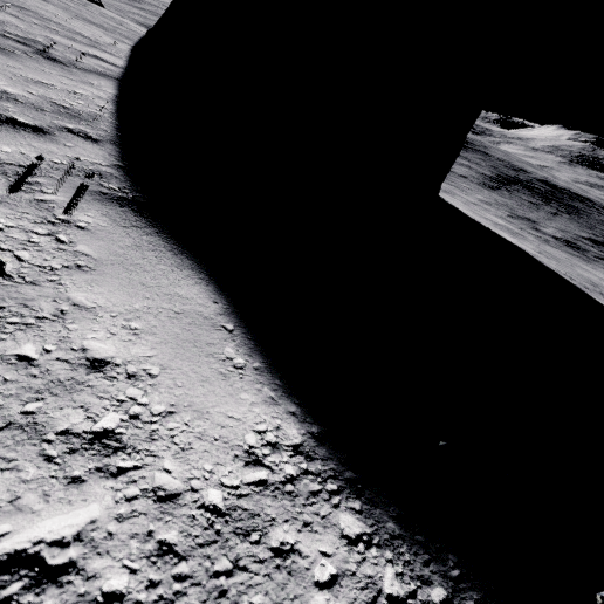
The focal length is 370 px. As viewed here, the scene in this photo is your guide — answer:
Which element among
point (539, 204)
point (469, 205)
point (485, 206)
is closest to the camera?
point (469, 205)

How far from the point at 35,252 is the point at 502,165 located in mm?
66799

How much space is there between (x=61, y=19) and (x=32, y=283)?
30.1 feet

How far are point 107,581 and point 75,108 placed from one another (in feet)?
11.9

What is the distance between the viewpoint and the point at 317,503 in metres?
1.00

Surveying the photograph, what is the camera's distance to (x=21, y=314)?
112cm

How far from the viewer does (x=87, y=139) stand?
8.57 feet

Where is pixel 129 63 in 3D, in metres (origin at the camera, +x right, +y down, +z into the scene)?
(-2.95, -4.04, 6.22)

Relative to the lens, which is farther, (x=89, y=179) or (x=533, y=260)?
(x=533, y=260)

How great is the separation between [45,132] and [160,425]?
2436mm

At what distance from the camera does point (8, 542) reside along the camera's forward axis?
67cm

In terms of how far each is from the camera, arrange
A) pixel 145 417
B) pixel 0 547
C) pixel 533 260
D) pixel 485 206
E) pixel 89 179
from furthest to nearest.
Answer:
pixel 485 206 → pixel 533 260 → pixel 89 179 → pixel 145 417 → pixel 0 547

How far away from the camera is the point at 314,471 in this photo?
1078mm

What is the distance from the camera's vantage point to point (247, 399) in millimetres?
1203

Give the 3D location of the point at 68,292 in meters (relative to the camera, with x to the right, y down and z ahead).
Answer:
(-0.83, -0.03, 1.28)

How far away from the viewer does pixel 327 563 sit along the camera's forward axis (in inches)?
34.5

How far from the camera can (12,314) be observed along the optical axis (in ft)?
3.62

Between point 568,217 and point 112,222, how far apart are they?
185 feet

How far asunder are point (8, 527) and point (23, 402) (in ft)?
1.01

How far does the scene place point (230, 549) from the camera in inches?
32.0

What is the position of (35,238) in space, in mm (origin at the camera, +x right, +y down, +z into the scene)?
(-1087, -258, 1470)

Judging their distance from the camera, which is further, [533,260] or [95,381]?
[533,260]

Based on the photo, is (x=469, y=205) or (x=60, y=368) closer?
(x=60, y=368)
